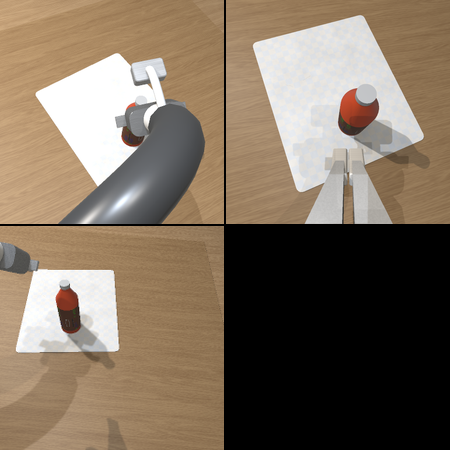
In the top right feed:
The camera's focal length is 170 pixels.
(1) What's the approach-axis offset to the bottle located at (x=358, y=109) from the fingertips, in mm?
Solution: Roughly 146 millimetres ahead of the tips.
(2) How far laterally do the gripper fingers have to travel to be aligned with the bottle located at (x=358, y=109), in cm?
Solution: Probably 1.7 centimetres right.
